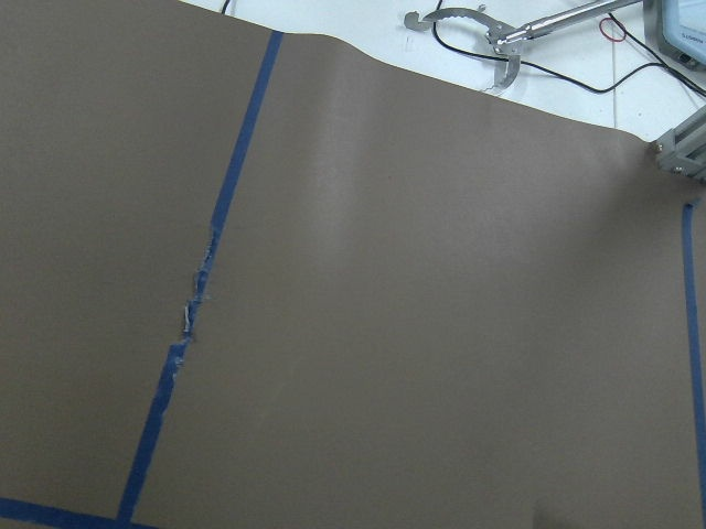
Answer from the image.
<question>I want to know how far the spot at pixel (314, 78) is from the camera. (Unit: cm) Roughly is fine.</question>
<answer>About 44 cm.</answer>
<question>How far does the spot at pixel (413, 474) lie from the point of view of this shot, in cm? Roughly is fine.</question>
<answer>It's about 34 cm away.</answer>
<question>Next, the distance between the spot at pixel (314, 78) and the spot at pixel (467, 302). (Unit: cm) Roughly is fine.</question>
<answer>23 cm or so.</answer>
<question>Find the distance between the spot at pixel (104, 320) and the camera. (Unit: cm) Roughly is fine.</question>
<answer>About 34 cm.</answer>
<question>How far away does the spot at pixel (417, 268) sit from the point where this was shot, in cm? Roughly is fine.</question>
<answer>Roughly 40 cm from the viewpoint.</answer>
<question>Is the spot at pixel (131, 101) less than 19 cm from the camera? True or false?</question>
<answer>false</answer>
